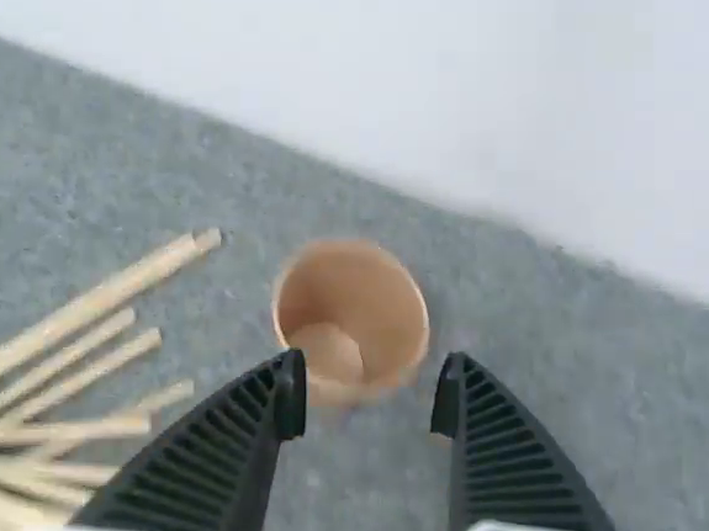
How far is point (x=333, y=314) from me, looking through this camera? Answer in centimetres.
33.9
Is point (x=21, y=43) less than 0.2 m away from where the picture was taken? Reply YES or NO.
NO.
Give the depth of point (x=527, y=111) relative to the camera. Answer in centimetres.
36.1
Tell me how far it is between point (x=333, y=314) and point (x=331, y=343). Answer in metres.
0.020
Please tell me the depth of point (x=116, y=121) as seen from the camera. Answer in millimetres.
386
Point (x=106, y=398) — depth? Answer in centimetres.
30.5
